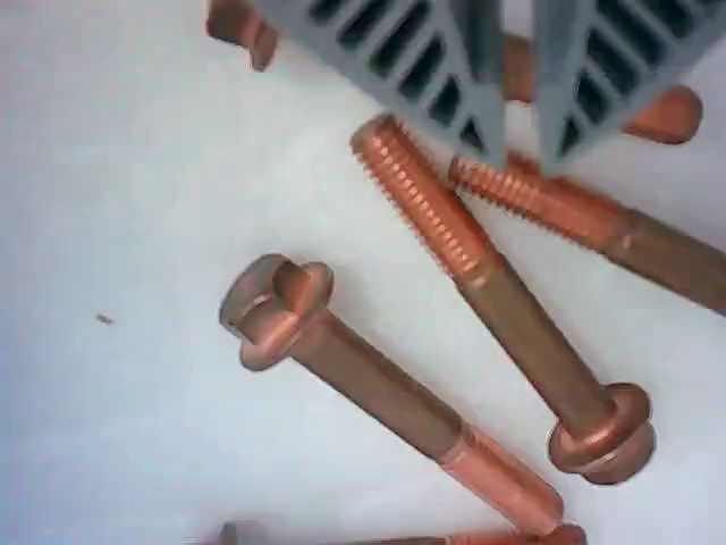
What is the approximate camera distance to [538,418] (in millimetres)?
154

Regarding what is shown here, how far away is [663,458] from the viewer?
0.145 m

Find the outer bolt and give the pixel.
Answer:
(391, 392)

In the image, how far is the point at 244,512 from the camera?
0.155 metres

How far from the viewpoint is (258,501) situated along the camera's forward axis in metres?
0.156

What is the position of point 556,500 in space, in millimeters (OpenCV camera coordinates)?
(54, 63, 143)

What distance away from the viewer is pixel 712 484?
140mm

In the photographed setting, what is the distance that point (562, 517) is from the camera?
0.142 metres

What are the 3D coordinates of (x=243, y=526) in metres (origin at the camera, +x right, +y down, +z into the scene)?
(-0.036, 0.076, 0.154)

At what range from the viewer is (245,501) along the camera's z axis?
15.6 centimetres

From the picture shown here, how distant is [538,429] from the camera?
15.3 centimetres
